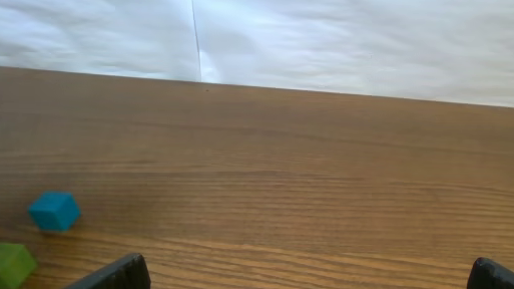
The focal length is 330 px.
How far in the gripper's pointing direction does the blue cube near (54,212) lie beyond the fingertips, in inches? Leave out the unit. 6.8
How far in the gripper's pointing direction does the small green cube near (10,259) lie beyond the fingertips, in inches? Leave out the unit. 4.7
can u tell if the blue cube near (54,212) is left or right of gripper left
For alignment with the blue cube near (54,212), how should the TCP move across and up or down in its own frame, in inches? left: 9.4, down: 4.1
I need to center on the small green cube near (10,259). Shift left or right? left
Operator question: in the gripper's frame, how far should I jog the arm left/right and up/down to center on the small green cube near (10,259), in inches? left: 9.4, down: 4.4
